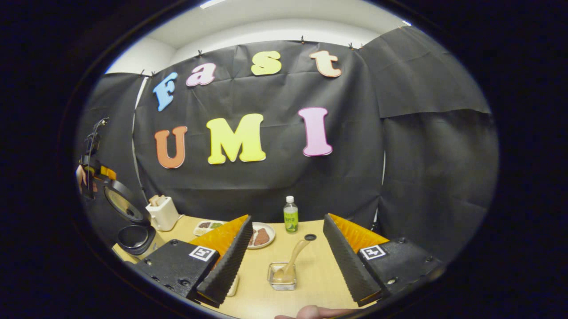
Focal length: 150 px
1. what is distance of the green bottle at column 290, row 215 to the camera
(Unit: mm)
roughly 561 mm
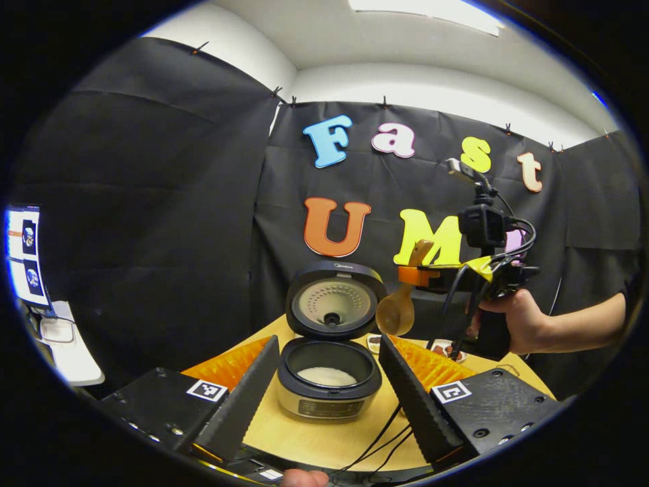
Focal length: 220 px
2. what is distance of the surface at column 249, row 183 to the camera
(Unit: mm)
roughly 952 mm
